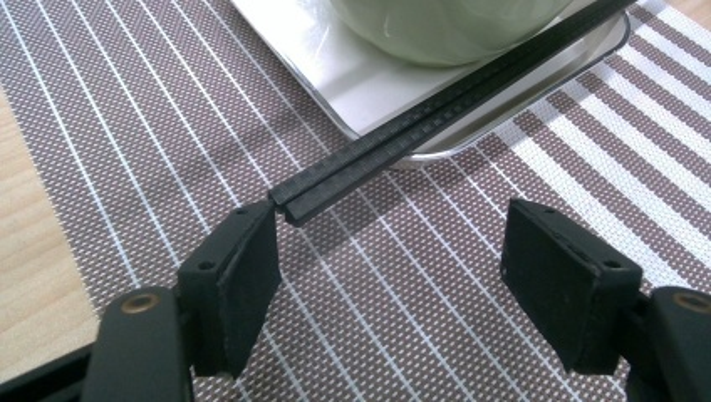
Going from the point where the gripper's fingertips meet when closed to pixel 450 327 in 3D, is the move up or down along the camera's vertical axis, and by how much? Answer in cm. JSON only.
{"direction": "down", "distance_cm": 3.2}

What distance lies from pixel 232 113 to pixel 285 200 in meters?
0.067

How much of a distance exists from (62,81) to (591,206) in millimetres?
215

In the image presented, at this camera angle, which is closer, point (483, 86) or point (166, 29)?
point (483, 86)

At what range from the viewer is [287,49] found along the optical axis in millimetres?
162

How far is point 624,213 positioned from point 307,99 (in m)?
0.132

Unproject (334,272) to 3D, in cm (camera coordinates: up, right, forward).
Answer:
(-2.3, -0.7, 11.9)

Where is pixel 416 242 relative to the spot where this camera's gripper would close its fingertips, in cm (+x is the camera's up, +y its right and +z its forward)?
(-0.7, 1.1, 1.2)

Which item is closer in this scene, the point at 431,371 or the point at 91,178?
the point at 431,371

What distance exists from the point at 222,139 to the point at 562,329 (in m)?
0.124

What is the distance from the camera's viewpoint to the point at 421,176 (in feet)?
0.452

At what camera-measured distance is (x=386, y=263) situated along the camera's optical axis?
121mm

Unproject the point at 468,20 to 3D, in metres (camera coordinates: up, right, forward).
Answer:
(0.057, 0.036, 0.115)

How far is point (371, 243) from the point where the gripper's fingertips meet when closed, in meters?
0.013

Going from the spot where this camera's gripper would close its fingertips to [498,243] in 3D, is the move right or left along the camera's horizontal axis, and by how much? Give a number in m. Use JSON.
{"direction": "right", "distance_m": 0.041}

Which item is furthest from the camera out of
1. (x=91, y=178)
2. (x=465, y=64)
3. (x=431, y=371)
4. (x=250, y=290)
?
(x=465, y=64)

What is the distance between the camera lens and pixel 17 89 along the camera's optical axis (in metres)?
0.143

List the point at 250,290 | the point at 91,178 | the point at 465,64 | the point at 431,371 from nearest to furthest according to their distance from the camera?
the point at 250,290 < the point at 431,371 < the point at 91,178 < the point at 465,64

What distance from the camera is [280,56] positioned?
6.20 inches

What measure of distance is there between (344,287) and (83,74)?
0.456 feet

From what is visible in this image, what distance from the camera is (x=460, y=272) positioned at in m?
0.122

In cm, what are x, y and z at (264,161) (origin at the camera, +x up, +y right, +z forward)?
(1.5, -3.4, 13.6)

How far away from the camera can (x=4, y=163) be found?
0.128 metres

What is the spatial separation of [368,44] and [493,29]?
0.064m

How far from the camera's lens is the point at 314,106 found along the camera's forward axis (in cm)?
14.9

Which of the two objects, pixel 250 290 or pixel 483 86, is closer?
pixel 250 290

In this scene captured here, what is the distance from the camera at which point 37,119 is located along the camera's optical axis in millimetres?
137
